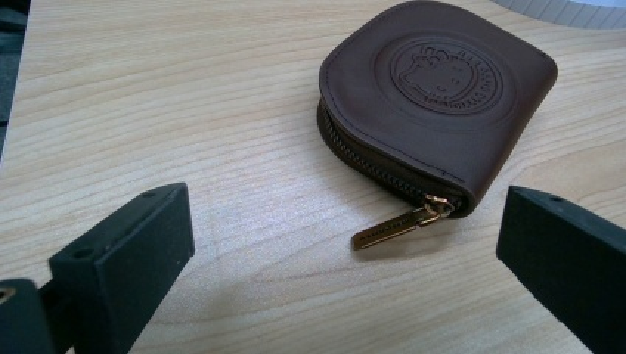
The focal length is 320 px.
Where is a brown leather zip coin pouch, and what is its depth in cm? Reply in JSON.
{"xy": [436, 83], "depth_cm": 13.7}
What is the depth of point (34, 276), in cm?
10.9
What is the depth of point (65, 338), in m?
0.057
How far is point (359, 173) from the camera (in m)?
0.142
